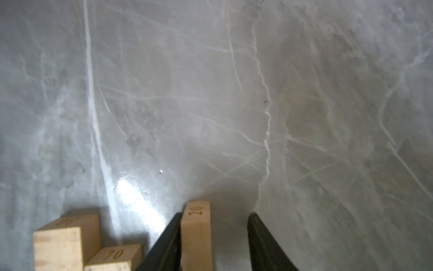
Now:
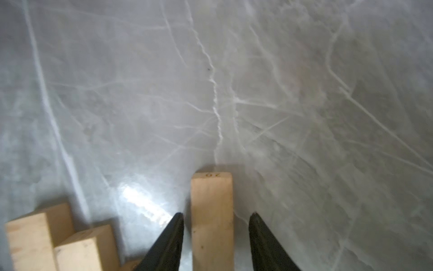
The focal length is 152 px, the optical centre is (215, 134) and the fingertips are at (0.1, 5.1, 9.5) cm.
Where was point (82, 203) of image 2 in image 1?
[113, 217]
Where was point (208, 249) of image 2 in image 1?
out of view
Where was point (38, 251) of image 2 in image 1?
[66, 268]
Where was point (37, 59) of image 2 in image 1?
[88, 57]
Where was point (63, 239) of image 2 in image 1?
[92, 255]
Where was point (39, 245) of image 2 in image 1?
[68, 261]
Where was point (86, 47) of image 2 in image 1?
[144, 54]
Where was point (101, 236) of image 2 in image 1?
[134, 260]
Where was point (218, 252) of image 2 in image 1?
out of view
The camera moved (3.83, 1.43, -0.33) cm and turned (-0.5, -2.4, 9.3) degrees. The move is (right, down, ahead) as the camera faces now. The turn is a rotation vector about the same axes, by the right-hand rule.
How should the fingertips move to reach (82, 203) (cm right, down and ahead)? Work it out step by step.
In image 1: (113, 217)
Lens distortion: small
With the camera's turn undone = (113, 217) rotated by (0.5, 2.4, -9.3) degrees = (136, 228)
Parallax in x = 136 - 82 = 54 px
Pixels from centre = 136 - 215 = -79 px
Depth = (focal length · move right - pixels from centre · move ahead) / parallax = (152 · 3.83 - (-79) · (-0.33)) / 54 = (582.16 - 26.07) / 54 = 556.09 / 54 = 10.3 cm
Right of the camera ≈ -9.0 cm
Down from the camera ≈ 4.3 cm
From the fingertips = (right, down, depth) - fingertips = (-9.0, 4.3, 10.3) - (0.1, 5.1, 9.5) = (-9.1, -0.8, 0.8) cm
Between the fingers? no
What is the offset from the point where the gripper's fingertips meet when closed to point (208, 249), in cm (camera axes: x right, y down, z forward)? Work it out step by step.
In image 1: out of view, so can't triangulate
Estimated depth ≈ 8.6 cm
Right of the camera ≈ -0.4 cm
Down from the camera ≈ 6.1 cm
From the fingertips = (right, down, depth) - fingertips = (-0.4, 6.1, 8.6) - (0.1, 5.1, 9.5) = (-0.5, 1.0, -0.9) cm
Between the fingers? yes
